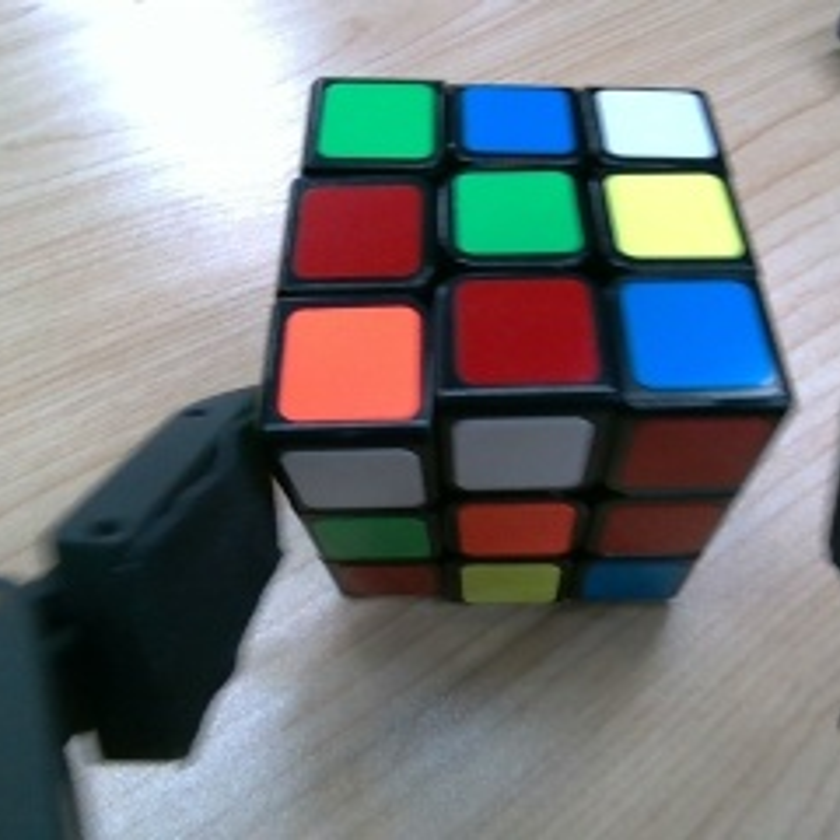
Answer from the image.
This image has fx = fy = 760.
The scrambled puzzle cube — how wide is it in reality, in mm?

53

